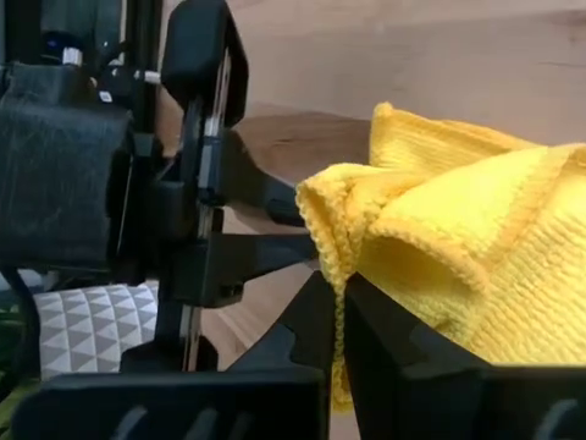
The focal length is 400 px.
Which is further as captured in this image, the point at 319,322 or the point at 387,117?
the point at 387,117

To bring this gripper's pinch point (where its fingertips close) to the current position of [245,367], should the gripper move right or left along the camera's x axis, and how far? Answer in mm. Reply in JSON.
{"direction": "left", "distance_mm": 19}

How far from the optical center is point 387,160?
0.163m

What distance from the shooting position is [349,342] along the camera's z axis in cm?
8.6

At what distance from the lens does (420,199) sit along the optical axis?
110mm

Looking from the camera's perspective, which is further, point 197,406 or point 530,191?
point 530,191

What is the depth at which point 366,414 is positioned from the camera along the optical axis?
0.247 feet

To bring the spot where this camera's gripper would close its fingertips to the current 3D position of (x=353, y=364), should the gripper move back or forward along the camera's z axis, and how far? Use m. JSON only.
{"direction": "back", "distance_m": 0.025}

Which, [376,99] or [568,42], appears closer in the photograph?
[568,42]

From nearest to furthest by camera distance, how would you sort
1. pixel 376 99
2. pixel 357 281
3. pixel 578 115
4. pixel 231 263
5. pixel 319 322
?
pixel 319 322 → pixel 357 281 → pixel 578 115 → pixel 231 263 → pixel 376 99

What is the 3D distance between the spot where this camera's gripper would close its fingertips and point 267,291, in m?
0.167

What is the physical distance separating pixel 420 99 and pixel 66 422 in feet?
0.553

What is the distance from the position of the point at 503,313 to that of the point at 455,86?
93mm

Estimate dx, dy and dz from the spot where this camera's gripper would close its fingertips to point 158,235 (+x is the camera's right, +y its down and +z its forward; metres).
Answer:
(-0.063, -0.014, 0.039)

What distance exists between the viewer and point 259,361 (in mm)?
60

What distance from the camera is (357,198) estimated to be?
4.38 inches

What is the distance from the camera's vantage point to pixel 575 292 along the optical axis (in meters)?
0.104

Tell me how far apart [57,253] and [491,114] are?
15.1cm

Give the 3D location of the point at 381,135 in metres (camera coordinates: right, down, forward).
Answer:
(0.037, -0.035, 0.165)

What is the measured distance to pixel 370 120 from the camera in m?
0.193

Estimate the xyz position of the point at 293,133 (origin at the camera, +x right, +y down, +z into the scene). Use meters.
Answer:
(0.001, -0.053, 0.245)

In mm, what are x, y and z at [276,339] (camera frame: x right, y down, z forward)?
(-3, 20, 68)

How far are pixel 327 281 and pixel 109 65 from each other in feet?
1.603

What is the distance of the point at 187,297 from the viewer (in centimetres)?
15.2

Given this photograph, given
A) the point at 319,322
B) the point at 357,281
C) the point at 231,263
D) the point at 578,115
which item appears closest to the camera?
the point at 319,322

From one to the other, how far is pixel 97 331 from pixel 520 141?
1.045 feet

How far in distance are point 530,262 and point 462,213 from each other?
2.4cm
